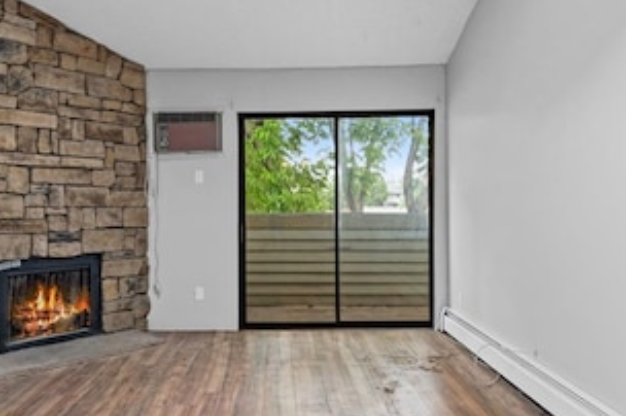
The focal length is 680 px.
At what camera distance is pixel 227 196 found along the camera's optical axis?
5967mm

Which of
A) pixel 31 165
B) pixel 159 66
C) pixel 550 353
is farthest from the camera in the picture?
pixel 159 66

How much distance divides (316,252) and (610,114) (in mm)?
3464

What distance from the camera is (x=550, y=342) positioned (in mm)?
3758

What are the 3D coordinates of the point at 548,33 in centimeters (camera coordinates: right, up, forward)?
(123, 92, 371)

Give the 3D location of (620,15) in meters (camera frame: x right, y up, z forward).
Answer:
(1.26, 0.80, 2.93)

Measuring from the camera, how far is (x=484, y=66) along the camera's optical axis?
4.91 m

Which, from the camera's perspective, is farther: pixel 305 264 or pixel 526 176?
pixel 305 264

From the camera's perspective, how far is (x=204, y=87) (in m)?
5.95

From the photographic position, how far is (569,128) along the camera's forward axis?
11.3ft

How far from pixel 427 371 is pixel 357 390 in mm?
692

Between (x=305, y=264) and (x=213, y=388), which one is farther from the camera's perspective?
(x=305, y=264)

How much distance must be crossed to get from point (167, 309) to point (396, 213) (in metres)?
2.21

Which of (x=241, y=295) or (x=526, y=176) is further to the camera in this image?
(x=241, y=295)

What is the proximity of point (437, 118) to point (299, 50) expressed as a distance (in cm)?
140

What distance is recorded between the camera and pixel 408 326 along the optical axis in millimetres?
6189

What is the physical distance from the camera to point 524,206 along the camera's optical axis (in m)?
4.14

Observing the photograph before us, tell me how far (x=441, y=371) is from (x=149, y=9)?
3276mm

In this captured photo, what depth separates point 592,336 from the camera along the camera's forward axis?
327 cm

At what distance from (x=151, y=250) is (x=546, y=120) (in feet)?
11.6

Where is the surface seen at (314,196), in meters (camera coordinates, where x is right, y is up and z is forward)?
(-0.01, 0.11, 6.16)

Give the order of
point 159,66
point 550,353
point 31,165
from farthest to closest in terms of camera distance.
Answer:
point 159,66 > point 31,165 > point 550,353

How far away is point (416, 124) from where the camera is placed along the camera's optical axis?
245 inches
